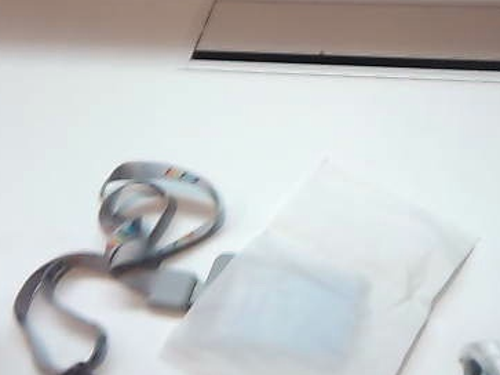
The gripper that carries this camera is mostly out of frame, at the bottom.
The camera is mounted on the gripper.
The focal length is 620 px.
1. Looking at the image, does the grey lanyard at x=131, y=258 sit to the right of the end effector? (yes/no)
no
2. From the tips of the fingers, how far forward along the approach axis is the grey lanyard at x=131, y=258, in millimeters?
The grey lanyard at x=131, y=258 is 246 mm ahead.
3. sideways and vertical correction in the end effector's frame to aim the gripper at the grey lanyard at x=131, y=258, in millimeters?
The gripper should go 135 mm left and 214 mm down.
